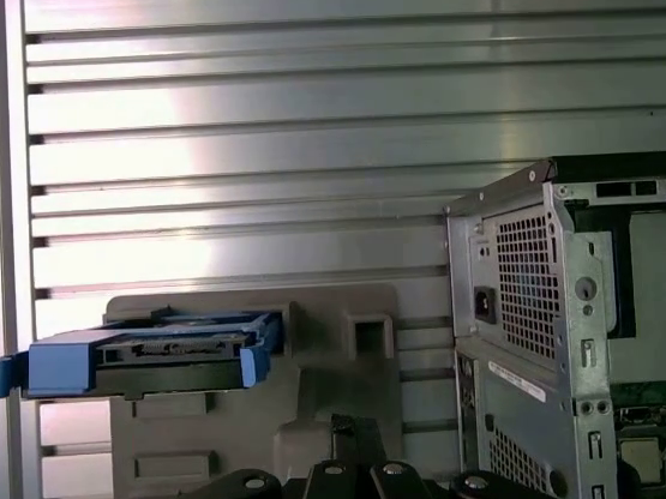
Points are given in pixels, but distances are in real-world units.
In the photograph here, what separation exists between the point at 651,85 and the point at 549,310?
0.885 ft

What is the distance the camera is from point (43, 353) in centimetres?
20.1

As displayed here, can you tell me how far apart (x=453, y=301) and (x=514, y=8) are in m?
0.239

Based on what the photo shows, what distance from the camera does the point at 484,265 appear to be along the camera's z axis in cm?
32.8

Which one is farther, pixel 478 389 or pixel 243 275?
pixel 243 275

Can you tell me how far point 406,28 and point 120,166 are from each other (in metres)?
0.248

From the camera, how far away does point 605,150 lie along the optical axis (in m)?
0.378

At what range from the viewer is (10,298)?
358mm

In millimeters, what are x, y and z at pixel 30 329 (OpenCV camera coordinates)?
(-230, 61, 355)

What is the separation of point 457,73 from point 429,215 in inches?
4.53

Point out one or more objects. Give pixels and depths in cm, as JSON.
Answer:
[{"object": "drive", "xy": [147, 358], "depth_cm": 20.8}]

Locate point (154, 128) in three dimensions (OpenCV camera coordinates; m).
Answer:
(-0.138, -0.093, 0.364)

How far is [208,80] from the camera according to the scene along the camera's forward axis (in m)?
0.367

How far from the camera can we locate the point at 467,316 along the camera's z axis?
35.3cm

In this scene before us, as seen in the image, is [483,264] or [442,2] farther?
[442,2]

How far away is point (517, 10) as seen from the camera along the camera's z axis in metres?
0.378

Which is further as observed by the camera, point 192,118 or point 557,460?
point 192,118

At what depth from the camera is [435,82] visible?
14.71 inches
